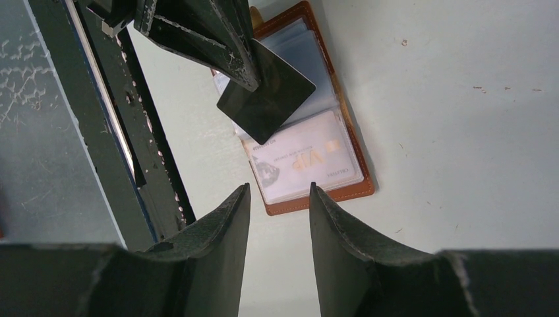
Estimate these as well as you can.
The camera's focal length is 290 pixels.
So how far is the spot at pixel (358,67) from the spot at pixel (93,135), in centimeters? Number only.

32.6

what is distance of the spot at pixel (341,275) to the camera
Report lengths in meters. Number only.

0.070

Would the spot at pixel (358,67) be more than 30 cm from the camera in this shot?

No

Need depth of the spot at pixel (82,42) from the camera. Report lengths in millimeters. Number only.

326

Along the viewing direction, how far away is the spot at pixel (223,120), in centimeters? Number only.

27.5

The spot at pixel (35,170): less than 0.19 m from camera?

No

